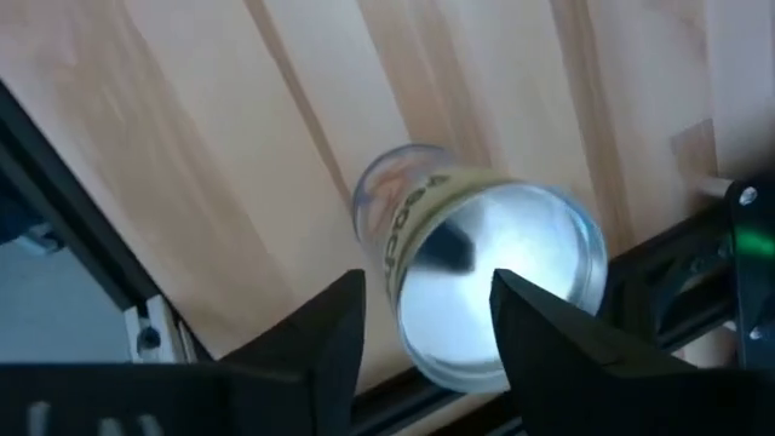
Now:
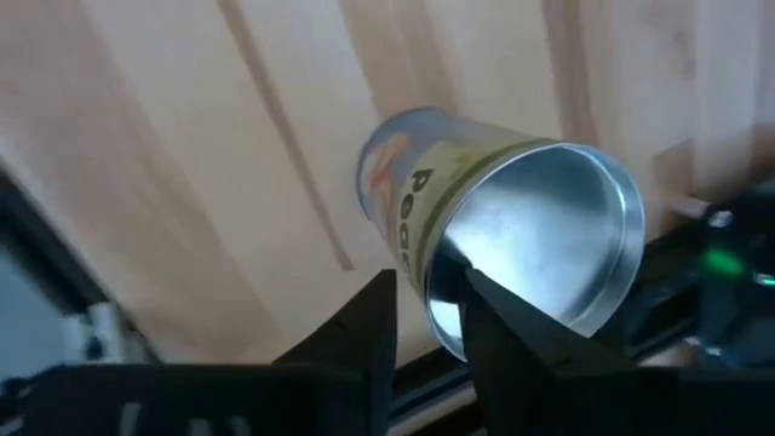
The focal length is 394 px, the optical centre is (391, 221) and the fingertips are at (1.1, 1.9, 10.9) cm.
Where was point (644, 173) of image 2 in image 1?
[662, 157]
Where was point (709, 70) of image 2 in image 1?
[719, 53]
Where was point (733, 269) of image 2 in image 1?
[765, 246]
